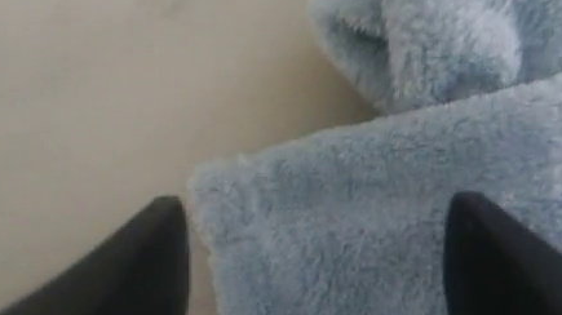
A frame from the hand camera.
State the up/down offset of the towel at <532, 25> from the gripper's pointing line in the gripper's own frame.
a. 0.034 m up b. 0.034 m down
a.

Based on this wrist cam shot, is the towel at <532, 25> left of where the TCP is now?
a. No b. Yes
a.

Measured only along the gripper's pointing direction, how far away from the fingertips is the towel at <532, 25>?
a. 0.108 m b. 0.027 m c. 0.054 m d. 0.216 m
c.

